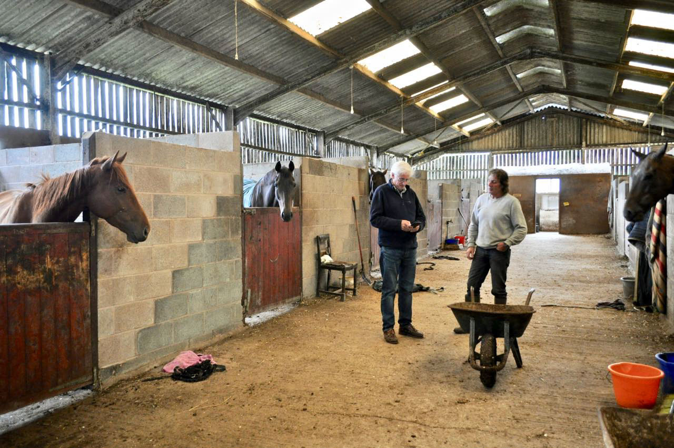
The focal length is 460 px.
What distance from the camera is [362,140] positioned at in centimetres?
1731

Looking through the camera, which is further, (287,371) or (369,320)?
(369,320)

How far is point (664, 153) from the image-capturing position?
3.82 metres

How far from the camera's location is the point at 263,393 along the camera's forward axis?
10.5 feet

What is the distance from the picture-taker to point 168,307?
3.85m

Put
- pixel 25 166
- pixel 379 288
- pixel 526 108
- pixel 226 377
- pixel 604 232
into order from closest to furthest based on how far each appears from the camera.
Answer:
1. pixel 226 377
2. pixel 25 166
3. pixel 379 288
4. pixel 604 232
5. pixel 526 108

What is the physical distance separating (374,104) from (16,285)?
1244 cm

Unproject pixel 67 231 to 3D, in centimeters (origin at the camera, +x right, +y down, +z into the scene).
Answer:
(-176, 5, 301)

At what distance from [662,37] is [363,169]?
646 centimetres

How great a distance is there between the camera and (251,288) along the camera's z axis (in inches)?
201

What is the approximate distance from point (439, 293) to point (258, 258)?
2.94 meters

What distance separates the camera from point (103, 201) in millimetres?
3084

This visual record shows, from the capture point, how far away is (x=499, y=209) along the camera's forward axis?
4.18 m

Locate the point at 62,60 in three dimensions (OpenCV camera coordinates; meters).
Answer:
(-4.02, -2.40, 6.76)

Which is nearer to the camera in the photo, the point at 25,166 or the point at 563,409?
the point at 563,409

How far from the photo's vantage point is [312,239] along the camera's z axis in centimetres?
639

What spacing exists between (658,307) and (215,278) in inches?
186

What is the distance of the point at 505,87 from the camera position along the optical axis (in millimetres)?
16609

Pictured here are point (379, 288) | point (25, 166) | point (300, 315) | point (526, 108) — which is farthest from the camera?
point (526, 108)

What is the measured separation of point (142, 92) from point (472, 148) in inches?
676

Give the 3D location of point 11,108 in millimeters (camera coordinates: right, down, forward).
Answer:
(-4572, -1618, 6477)

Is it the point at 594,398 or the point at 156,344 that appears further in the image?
the point at 156,344

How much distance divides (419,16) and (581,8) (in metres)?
3.10
